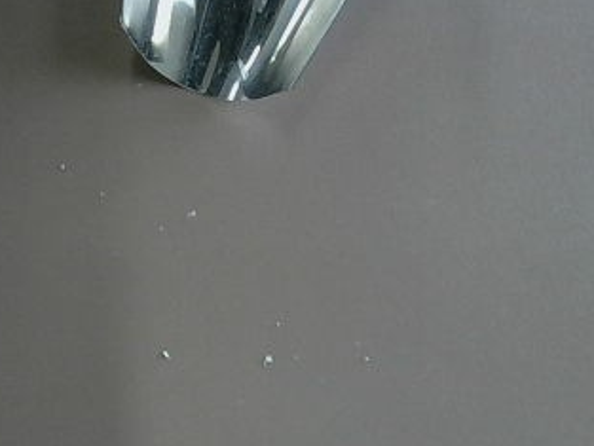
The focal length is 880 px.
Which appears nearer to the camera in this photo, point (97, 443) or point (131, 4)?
point (131, 4)

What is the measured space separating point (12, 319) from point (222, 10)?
144 millimetres

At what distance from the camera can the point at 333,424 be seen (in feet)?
1.138

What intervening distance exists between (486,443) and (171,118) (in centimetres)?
17.3

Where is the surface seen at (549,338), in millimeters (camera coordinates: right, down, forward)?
(96, 43, 351)

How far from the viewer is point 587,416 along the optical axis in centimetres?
35.3

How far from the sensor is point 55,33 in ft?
1.082

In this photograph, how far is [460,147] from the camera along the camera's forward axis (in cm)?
34.4

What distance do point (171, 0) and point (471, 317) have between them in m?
0.165

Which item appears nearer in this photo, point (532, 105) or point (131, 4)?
point (131, 4)

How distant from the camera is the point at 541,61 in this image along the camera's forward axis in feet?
1.127

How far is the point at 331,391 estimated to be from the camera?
13.63 inches

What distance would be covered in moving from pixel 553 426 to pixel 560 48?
0.144m

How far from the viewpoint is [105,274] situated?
0.337 m

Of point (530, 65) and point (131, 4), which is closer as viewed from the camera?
point (131, 4)

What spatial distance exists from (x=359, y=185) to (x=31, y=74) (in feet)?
0.441

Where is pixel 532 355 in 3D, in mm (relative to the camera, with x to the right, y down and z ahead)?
(89, 50, 351)

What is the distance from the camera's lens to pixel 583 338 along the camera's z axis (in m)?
0.352

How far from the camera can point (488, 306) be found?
1.143ft

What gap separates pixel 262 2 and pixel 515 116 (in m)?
0.107

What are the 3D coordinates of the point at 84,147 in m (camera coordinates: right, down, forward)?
(-0.082, -0.029, 0.334)
